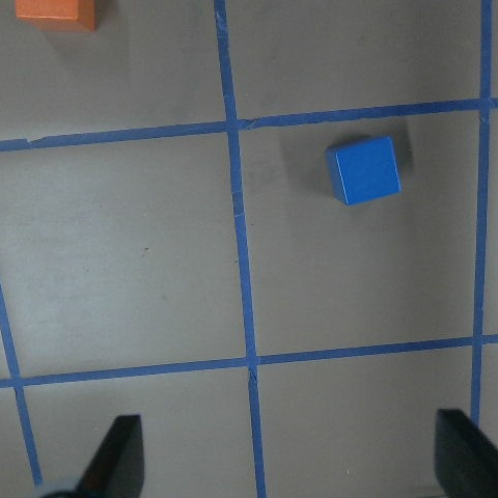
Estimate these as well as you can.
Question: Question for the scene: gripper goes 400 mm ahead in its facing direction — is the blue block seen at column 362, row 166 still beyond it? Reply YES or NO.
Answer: NO

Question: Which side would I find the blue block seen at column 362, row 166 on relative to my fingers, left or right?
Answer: right

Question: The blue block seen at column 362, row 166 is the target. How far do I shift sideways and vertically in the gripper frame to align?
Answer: right 83 mm, then up 99 mm

